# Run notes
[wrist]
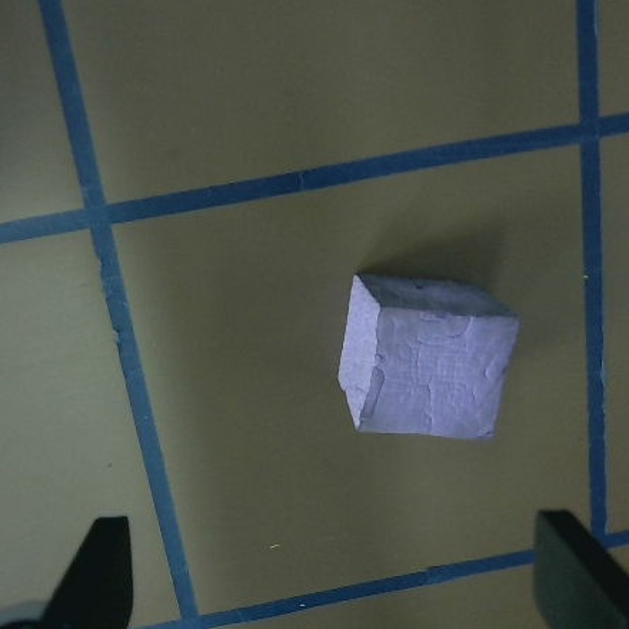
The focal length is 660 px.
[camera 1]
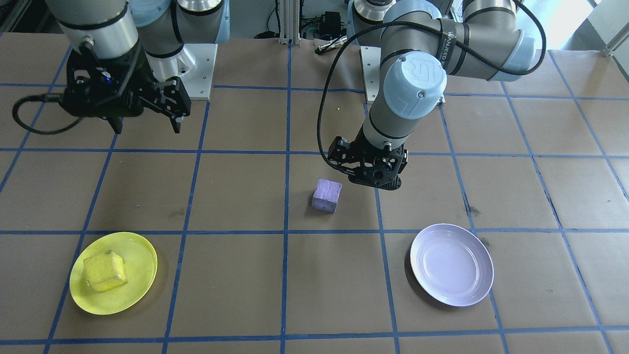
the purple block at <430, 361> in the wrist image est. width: 8.1 centimeters
